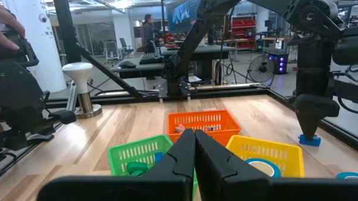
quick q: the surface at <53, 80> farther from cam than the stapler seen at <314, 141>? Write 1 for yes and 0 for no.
1

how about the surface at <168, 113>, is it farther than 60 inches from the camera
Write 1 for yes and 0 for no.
0

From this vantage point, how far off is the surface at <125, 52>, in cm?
~388.8 centimeters

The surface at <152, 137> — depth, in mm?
~378 millimeters

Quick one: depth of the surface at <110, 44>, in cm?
~386.9 centimeters

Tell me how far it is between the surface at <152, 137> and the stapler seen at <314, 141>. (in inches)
~13.6 inches

